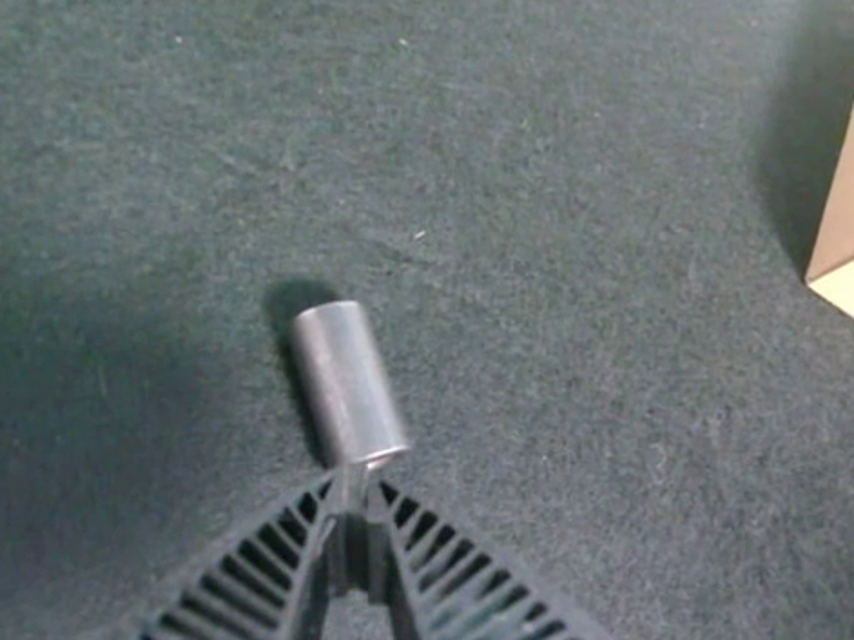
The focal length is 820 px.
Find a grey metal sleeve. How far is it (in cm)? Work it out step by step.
Location: (347, 378)
Opposite edges: (304, 400), (385, 373)
Span in the image = √((385 - 304)² + (400 - 373)²) = 85 px
True span ≈ 1.7 cm
Distance from the camera = focal length · true span / span in the image = 820 · 1.7 / 85 = 16.4 cm
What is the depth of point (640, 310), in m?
0.207
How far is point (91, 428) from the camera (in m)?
0.153
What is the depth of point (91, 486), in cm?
14.9
